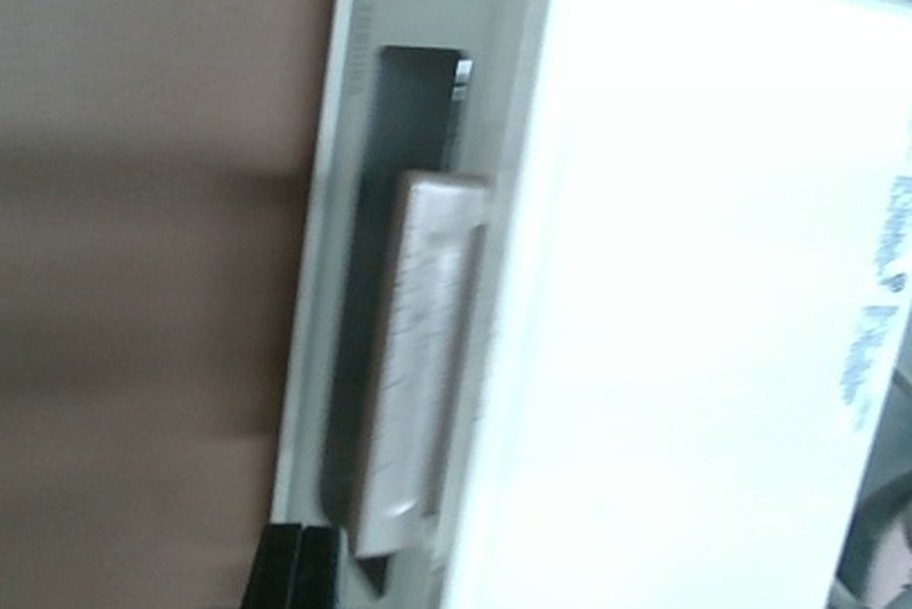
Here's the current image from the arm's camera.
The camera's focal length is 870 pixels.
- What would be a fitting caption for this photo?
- A blurry close-up of a pale bar over a dark slot, between a brown surface and a bright white panel.
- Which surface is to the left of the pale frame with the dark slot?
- A brown surface is to the left of the frame.
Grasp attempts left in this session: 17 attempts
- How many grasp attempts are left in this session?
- 17 attempts
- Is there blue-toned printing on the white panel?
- Yes, there is blurry blue-toned printing near its right edge.
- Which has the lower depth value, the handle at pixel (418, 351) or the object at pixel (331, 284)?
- The handle
